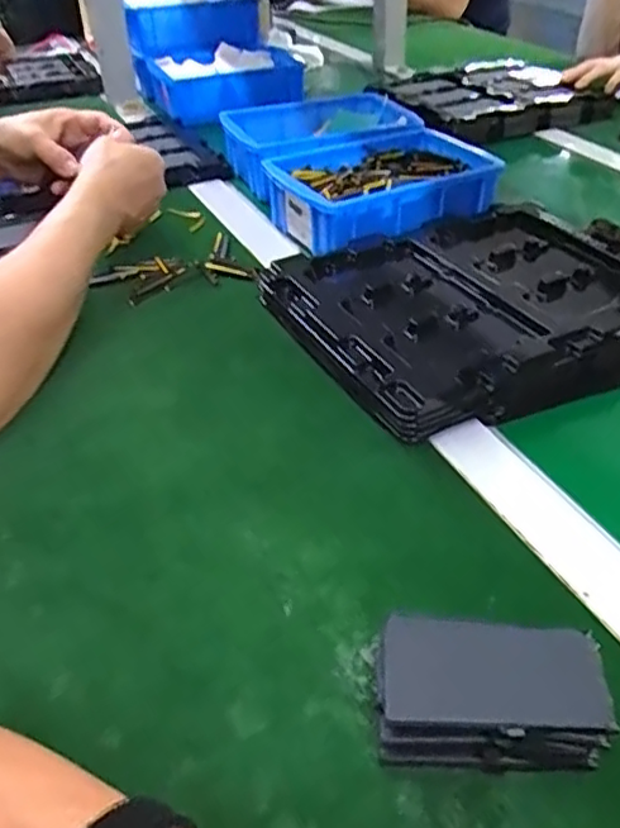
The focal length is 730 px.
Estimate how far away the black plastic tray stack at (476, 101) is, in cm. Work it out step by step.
Endpoints: (367, 89), (614, 107)
Actual span ≈ 32.7 cm
Span in the image = √((614 − 367)² + (107 − 89)²) = 248 px
Depth = focal length × actual span / span in the image = 730 × 32.7 / 248 = 96.3 cm
